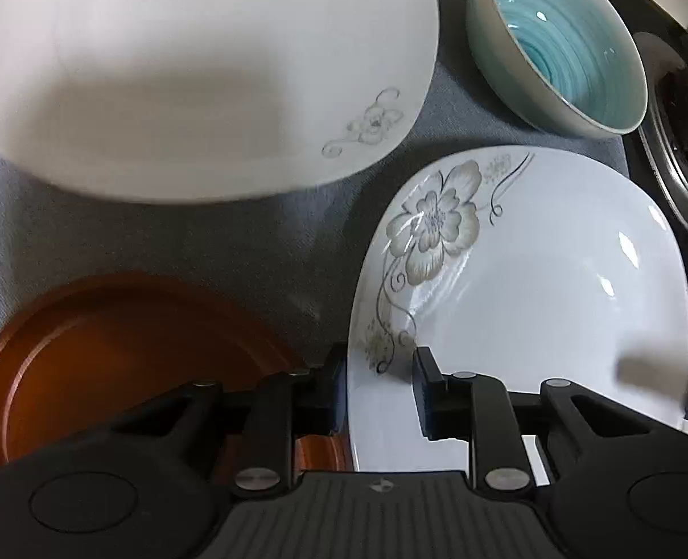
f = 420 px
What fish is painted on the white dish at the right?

It's a flower, not a fish.

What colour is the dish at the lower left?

It is reddish brown.

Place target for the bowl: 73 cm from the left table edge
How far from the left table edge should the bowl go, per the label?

The label says 73 cm.

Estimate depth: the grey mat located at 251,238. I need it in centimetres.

It's about 15.3 cm away.

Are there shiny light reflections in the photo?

Yes, bright highlights show on the glossy dishes.

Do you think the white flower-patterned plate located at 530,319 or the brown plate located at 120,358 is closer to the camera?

That would be the brown plate.

